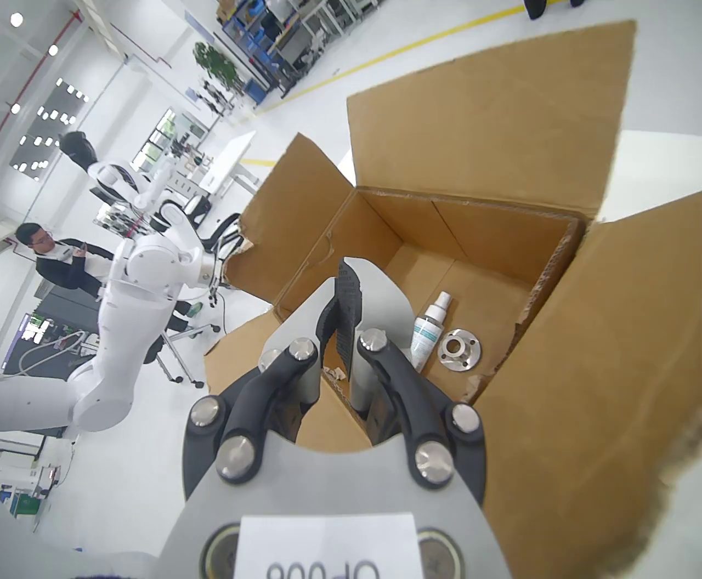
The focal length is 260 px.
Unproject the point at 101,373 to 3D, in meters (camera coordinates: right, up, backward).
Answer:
(-0.443, -0.172, -0.462)

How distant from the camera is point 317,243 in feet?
1.332

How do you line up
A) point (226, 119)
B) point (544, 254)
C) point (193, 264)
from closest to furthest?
point (544, 254)
point (193, 264)
point (226, 119)

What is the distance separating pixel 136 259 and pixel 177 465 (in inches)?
78.04

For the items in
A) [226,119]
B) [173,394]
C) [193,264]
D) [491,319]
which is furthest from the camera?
[226,119]

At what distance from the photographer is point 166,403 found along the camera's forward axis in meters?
2.164

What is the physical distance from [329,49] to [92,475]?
252.34 inches

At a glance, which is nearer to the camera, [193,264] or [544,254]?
[544,254]

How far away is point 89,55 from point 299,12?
459.3cm

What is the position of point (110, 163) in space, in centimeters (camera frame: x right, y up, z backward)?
(-149.5, 74.6, -162.0)

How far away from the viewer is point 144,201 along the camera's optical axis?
5.609ft

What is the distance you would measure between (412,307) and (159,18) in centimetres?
776.7

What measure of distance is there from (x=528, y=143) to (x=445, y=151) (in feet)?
0.244

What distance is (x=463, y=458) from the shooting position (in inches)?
2.40

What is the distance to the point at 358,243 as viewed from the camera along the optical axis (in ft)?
1.449

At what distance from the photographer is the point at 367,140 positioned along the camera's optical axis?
32.7 centimetres

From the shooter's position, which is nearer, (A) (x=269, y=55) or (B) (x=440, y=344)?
(B) (x=440, y=344)

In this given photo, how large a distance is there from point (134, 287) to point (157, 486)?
2157 millimetres

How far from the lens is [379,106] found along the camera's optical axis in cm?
28.9

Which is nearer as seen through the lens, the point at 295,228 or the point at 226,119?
the point at 295,228

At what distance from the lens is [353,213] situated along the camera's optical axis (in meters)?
0.412

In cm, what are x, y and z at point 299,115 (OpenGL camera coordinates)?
(-56.8, 216.7, -343.1)

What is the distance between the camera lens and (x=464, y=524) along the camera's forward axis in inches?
1.87
